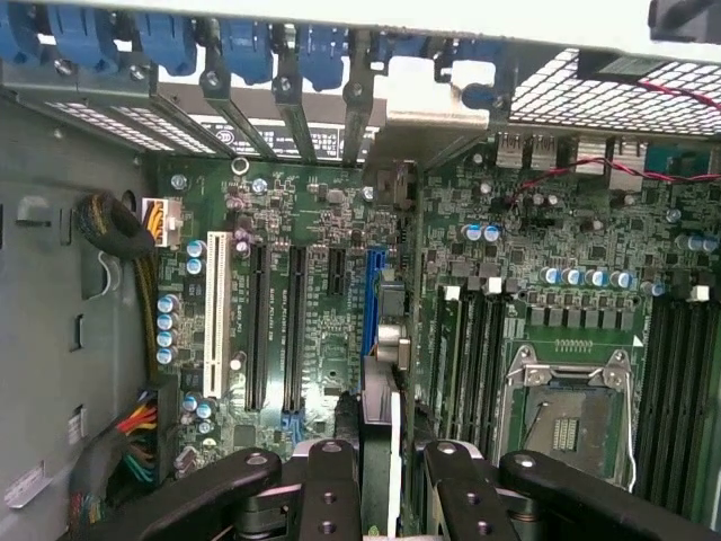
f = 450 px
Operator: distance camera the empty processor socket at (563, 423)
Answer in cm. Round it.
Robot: 25 cm
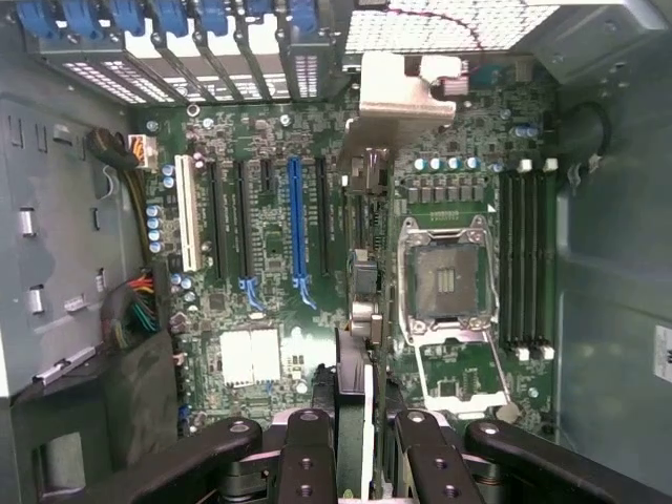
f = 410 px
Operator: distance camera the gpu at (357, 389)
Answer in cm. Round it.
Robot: 13 cm
